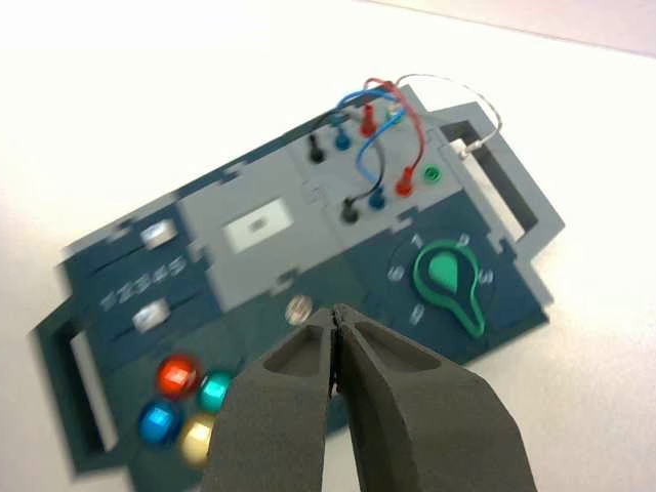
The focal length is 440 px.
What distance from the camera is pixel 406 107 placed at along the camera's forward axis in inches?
14.04

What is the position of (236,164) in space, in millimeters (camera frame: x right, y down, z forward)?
(-76, -68, 358)

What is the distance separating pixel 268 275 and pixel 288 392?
0.26 m

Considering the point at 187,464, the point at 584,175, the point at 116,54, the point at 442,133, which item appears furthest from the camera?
the point at 116,54

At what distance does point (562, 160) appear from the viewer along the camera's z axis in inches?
16.72

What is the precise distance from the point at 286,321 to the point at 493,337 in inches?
5.70

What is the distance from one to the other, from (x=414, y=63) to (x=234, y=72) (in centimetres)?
19.8

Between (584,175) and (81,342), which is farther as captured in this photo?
(584,175)

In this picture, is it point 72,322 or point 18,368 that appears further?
point 18,368

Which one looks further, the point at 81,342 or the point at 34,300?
the point at 34,300

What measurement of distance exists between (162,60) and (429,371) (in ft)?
1.70

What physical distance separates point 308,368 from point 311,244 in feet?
0.81

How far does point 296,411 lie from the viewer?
73 millimetres

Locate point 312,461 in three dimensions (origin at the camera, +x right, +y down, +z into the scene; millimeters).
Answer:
(-3, 34, 69)

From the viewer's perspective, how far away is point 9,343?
1.368 ft

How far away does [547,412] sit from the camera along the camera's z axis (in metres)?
0.37

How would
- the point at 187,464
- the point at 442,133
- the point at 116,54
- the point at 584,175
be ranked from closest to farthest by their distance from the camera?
the point at 187,464
the point at 442,133
the point at 584,175
the point at 116,54

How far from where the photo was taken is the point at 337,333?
0.395ft

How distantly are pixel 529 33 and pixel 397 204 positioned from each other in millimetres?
279

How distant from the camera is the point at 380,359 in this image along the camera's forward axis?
9.6 cm

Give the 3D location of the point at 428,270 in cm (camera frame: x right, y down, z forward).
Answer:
(6.8, 1.6, 30.0)

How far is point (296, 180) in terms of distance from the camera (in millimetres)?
349

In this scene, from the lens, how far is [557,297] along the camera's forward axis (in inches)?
15.36
